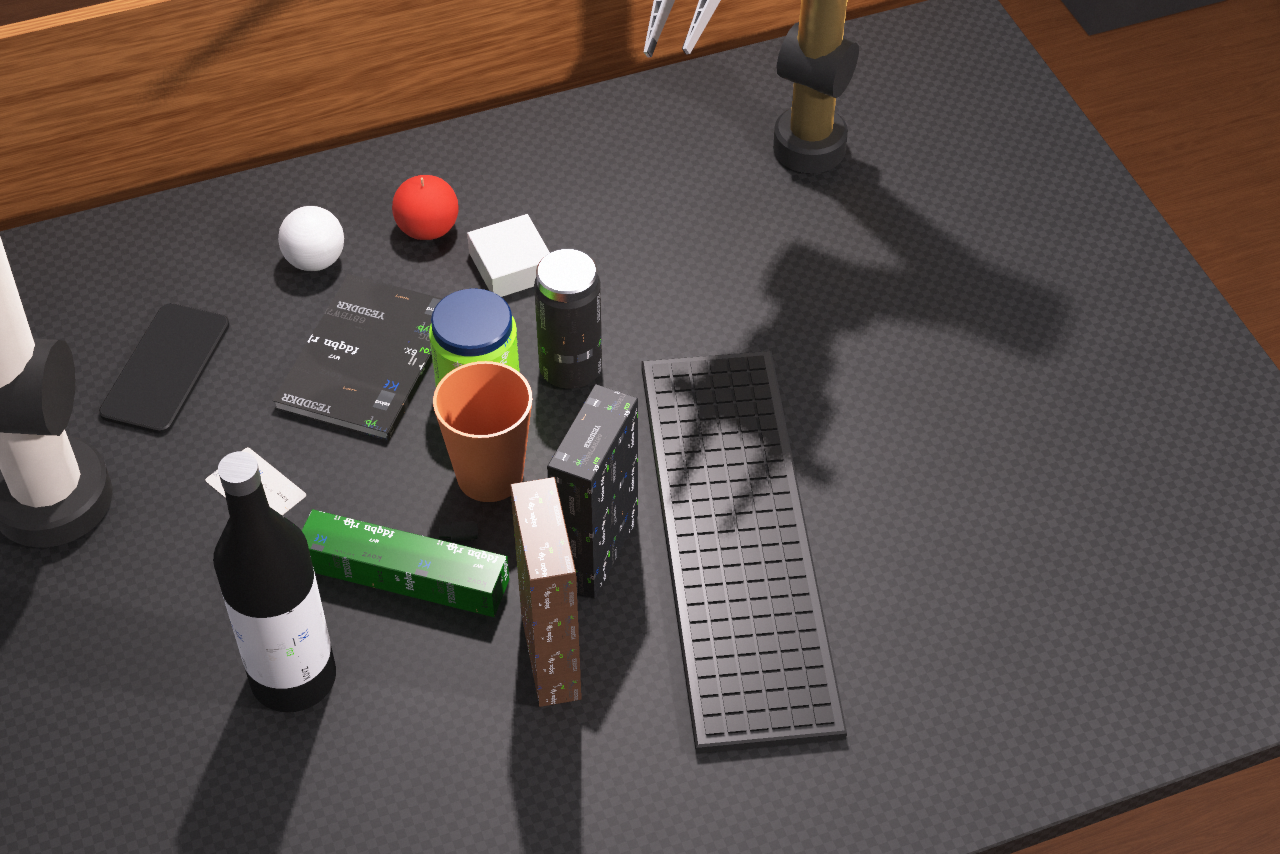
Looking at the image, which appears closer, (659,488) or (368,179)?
(659,488)

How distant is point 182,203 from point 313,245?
20.0cm

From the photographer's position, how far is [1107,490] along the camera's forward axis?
5.992ft

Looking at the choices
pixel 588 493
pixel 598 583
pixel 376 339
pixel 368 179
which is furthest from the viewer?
pixel 368 179

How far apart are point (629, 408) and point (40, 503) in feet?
1.825

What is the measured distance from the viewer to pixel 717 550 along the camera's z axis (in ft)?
5.793

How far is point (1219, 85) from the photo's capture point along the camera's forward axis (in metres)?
3.383

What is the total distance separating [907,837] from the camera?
1.603m

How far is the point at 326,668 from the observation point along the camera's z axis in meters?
1.664

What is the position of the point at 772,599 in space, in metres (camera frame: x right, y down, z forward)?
(0.119, 0.154, 1.729)

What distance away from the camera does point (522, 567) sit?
159.8cm

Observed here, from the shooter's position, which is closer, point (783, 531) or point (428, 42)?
point (783, 531)

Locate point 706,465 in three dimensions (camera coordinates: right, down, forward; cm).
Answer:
(6.3, 3.6, 182.7)

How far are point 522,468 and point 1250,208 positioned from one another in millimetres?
1827

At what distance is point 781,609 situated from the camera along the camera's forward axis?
1722 mm

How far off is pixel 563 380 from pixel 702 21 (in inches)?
16.01

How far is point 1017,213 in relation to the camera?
2.055m
